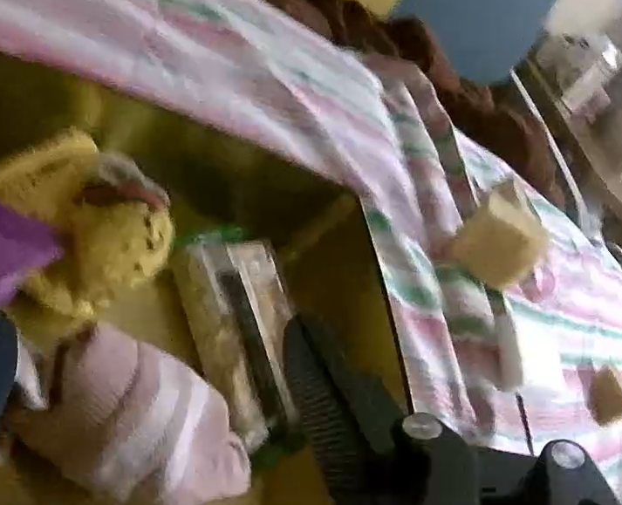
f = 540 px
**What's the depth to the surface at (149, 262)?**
18.9 cm

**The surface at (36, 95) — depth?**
19.9 cm

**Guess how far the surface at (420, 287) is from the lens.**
36.0 cm

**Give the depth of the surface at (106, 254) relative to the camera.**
17.8 cm

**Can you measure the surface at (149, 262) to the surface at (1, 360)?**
9.8 cm

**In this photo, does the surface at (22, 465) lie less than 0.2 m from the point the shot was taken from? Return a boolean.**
true

